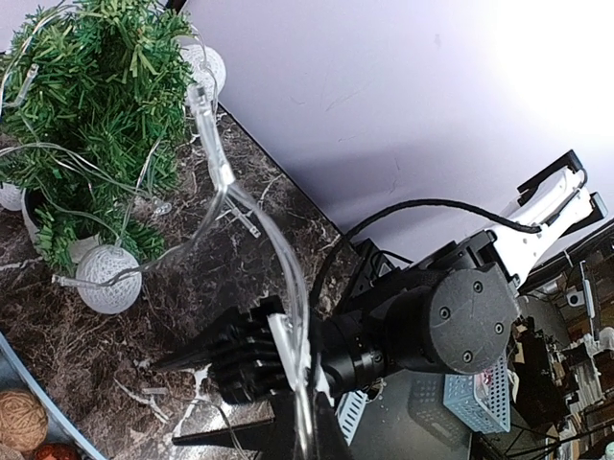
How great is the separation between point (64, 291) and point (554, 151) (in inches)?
30.93

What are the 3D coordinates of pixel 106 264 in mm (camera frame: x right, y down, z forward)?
(-127, 22, 193)

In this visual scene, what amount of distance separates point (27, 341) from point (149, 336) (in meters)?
0.137

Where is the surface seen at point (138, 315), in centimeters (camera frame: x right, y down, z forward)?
(-17.9, 9.5, 33.1)

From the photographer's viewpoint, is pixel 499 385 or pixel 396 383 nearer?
pixel 396 383

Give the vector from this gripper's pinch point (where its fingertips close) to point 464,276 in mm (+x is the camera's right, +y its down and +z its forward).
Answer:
(88, -29, 70)

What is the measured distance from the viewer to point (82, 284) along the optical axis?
0.608 ft

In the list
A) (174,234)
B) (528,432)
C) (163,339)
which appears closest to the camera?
(163,339)

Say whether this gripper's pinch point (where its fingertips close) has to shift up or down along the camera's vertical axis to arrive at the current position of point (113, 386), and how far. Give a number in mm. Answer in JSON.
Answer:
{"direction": "down", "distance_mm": 103}

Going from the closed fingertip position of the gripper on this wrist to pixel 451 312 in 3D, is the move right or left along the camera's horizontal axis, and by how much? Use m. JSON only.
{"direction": "right", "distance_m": 0.076}

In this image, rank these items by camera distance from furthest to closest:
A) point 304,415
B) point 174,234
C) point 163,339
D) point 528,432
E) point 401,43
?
point 528,432 > point 401,43 > point 174,234 > point 163,339 > point 304,415

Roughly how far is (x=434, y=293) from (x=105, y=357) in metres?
0.313

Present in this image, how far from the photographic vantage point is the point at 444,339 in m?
0.148

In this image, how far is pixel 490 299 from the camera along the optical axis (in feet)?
0.524

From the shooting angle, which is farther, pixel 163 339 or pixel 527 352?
pixel 527 352

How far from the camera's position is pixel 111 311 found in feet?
0.662

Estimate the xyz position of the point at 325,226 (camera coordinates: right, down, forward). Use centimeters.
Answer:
(5.3, -0.9, 65.4)

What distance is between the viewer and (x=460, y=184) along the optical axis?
59.5 centimetres

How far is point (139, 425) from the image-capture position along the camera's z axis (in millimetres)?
266

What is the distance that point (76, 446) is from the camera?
0.201 metres

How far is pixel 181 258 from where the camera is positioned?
408mm

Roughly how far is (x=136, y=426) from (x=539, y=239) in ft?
1.432

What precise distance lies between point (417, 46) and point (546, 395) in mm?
3615

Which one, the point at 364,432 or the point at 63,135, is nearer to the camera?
the point at 63,135

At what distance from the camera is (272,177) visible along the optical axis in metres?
0.625

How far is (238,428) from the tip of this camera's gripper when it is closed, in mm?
116

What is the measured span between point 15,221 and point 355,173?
0.605 m
